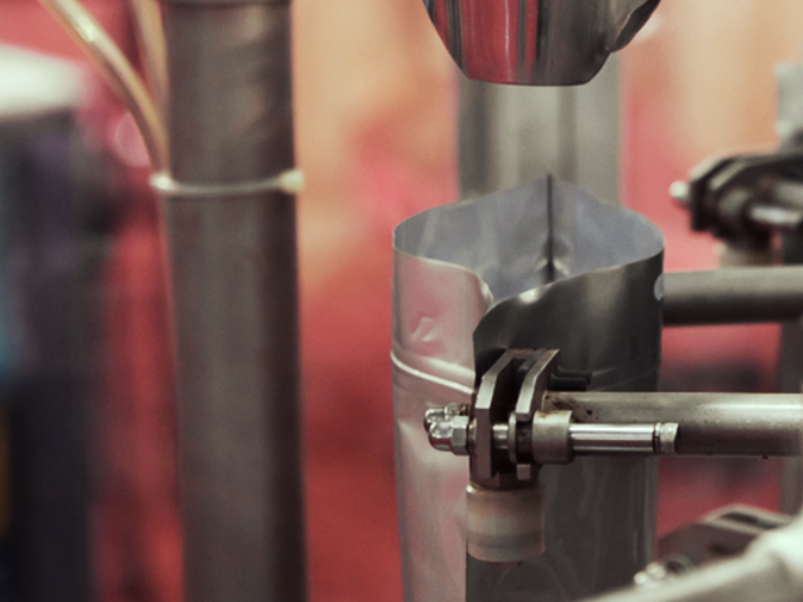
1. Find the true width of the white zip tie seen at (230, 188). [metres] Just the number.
0.004
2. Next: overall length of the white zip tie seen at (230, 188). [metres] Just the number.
0.042
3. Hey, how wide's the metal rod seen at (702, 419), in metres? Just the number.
0.013
